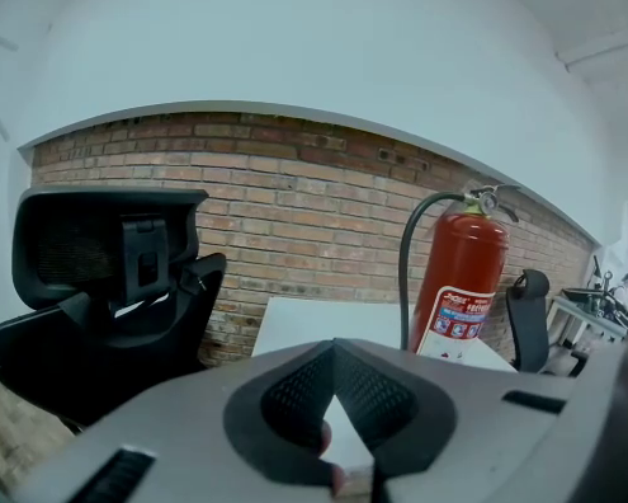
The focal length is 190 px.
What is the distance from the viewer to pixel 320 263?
2.522ft

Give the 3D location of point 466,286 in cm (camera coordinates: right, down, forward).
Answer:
(22.4, 5.4, 23.2)

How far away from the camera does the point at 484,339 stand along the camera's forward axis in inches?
38.02

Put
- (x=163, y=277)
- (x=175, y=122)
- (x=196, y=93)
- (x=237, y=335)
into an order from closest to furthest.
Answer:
(x=163, y=277) → (x=196, y=93) → (x=175, y=122) → (x=237, y=335)

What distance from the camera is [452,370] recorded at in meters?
0.06

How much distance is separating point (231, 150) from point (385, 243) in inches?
28.01

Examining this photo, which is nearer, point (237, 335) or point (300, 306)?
point (300, 306)

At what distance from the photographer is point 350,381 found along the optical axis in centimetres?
8.9

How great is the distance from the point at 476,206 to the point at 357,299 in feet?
2.12

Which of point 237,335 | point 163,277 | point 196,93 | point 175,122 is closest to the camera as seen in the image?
point 163,277

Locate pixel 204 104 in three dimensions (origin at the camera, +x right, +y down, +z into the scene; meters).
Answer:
(-0.373, -0.481, 0.500)

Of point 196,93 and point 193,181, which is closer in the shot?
point 196,93

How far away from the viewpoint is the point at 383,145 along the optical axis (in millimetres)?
667

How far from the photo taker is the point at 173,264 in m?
0.30

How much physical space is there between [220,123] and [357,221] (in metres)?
0.66

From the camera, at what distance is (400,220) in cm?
74.5

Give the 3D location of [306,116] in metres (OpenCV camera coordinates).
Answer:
(-0.032, -0.451, 0.559)

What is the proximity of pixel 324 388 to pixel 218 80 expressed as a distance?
0.78 m

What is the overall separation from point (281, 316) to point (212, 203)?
1.632ft

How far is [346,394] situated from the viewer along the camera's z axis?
0.09 meters

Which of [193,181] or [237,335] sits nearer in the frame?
[193,181]

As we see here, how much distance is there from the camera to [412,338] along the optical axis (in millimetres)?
312

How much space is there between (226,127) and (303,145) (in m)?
0.31
